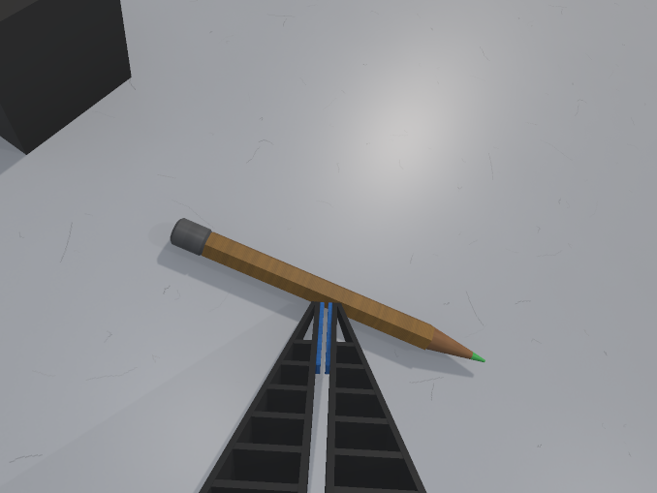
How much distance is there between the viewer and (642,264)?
0.723 feet

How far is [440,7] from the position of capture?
0.262 metres

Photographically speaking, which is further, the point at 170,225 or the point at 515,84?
the point at 515,84

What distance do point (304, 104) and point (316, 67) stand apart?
0.023m

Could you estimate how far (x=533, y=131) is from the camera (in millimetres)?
239

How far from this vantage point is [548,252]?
0.687ft

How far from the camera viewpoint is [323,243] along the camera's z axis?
18.3cm

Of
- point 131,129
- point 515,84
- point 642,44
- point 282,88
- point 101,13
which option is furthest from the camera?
point 642,44

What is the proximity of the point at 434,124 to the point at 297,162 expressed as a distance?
7.2 cm

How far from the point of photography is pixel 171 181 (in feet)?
0.583

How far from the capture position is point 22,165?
166 millimetres

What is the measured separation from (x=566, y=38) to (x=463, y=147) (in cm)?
12.1

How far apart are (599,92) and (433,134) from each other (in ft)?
0.379

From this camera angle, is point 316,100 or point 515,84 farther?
point 515,84

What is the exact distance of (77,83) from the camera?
168 mm

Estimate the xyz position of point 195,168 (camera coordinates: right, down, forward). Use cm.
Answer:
(-5.1, -3.0, 18.3)

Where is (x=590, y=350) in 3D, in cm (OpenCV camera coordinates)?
(10.5, 4.1, 19.4)
